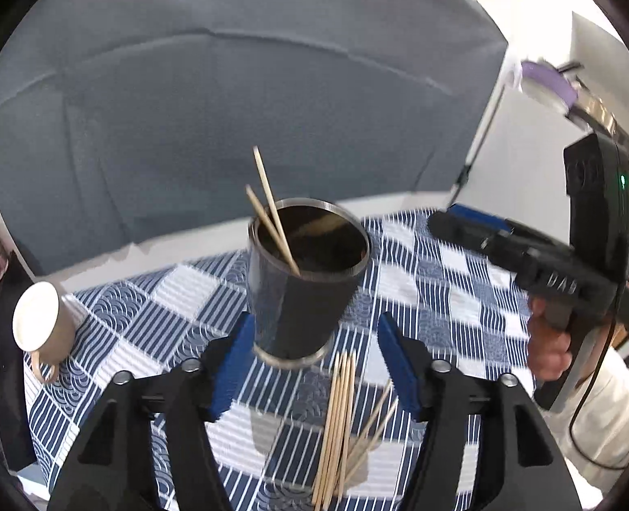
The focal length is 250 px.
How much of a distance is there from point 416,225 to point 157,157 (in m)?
0.535

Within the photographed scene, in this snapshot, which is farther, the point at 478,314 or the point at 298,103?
the point at 478,314

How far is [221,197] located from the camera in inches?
14.99

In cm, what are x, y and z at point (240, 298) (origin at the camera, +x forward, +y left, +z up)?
(33.1, 10.2, -6.0)

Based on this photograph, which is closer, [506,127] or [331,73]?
[331,73]

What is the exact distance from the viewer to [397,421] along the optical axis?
0.246 meters

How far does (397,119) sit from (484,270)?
1.326 ft

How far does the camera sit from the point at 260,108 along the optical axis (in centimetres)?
30.4

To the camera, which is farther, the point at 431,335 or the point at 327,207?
the point at 431,335

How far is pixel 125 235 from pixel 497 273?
797 mm

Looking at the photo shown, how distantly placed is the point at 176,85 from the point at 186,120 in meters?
0.054

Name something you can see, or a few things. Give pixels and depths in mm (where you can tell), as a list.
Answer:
- grey backdrop (234, 111): 288 mm
- paper cup (43, 322)
- black metal-rimmed holder cup (303, 290): 179 mm
- blue patterned tablecloth (429, 274): 451 mm

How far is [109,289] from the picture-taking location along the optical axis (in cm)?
27.3

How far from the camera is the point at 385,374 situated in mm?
292

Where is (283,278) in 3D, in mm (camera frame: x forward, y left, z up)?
(174, 22, -16)

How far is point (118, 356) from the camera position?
219mm

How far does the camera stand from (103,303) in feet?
0.844

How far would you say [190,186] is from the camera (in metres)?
0.336
